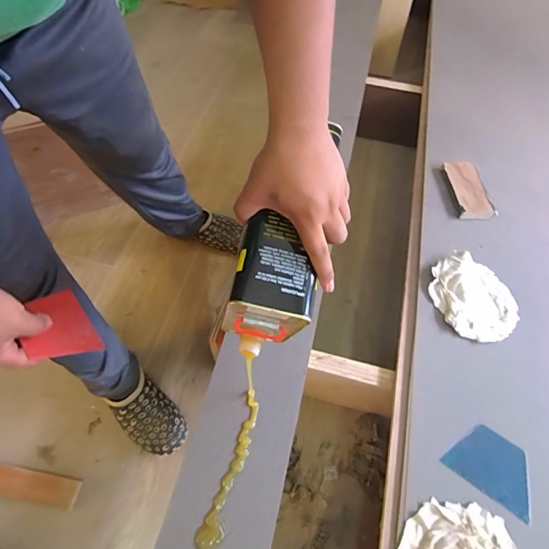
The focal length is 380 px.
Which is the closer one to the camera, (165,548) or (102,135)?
(165,548)

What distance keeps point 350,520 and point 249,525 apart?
0.300m

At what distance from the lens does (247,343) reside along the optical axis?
0.488 m

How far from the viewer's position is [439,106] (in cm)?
128.6

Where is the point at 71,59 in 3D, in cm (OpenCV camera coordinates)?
(-25.1, -26.6, 47.4)

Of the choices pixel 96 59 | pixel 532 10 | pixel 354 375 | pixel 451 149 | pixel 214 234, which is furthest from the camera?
pixel 532 10

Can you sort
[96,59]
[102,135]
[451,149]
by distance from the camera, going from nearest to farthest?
[96,59] → [102,135] → [451,149]

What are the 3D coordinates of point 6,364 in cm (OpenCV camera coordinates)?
(-29.5, 9.9, 42.2)

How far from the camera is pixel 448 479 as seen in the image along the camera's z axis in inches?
23.89

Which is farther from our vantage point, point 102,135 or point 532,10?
point 532,10

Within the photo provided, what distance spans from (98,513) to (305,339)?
1.746 feet

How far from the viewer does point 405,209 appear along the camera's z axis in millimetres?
1164

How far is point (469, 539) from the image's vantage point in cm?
56.1

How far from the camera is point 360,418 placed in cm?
86.1

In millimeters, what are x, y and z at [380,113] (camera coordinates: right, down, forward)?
(345, -526, 1251)

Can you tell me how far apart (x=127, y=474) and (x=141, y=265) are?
20.45 inches

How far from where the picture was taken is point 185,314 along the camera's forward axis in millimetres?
1005

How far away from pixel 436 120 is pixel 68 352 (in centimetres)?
128.6

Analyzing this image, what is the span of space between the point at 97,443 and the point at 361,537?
577 millimetres

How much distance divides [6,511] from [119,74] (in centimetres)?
85.1

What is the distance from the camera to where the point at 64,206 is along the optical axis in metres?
1.077

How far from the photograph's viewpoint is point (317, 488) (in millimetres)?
792
